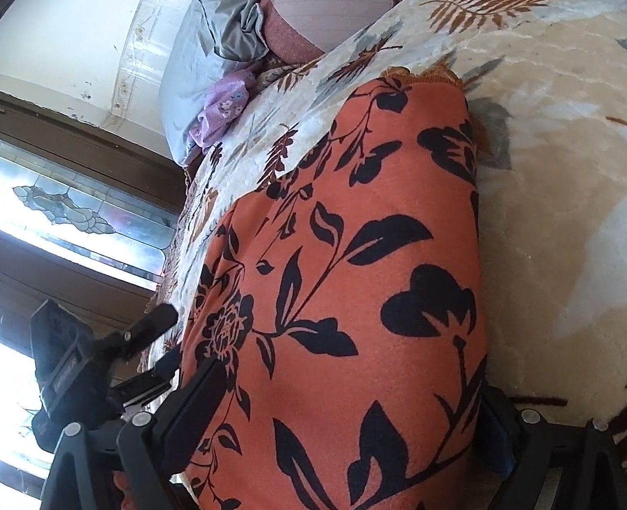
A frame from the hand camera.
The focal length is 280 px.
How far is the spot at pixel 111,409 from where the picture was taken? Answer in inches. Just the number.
7
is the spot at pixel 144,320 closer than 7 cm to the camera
Nope
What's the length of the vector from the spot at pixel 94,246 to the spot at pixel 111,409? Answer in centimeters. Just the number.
101
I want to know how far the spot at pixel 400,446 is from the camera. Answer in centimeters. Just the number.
6
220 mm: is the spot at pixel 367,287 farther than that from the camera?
Nope
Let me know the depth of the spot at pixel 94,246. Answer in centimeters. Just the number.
88
